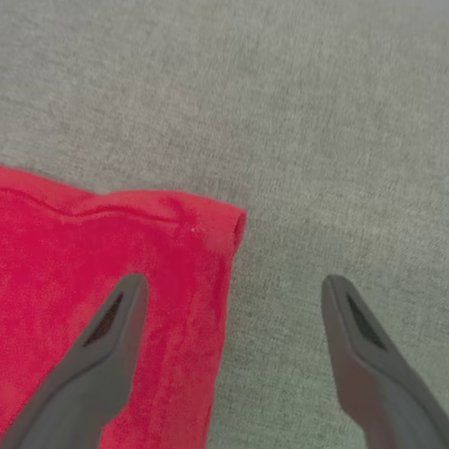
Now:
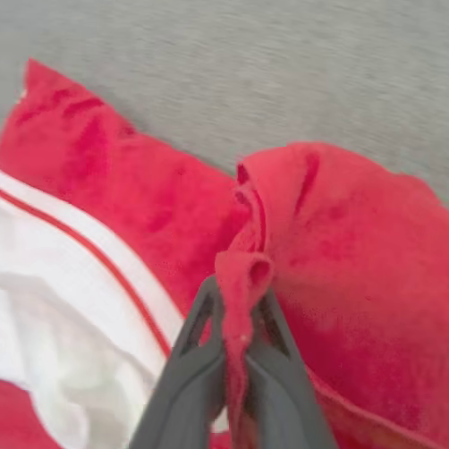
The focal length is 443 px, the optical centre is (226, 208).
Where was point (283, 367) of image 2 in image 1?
on the gripper
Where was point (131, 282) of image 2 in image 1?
out of view
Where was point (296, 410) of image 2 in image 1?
on the gripper
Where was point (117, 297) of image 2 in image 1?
out of view
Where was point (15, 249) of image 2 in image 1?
out of view
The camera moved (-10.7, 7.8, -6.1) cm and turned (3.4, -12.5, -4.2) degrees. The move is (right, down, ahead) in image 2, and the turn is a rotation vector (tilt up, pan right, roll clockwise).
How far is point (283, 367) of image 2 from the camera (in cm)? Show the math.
In image 1: it moves with the camera, so can't triangulate
Estimated depth ≈ 7.3 cm
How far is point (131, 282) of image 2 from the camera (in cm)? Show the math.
In image 1: out of view, so can't triangulate
Estimated depth ≈ 17.8 cm
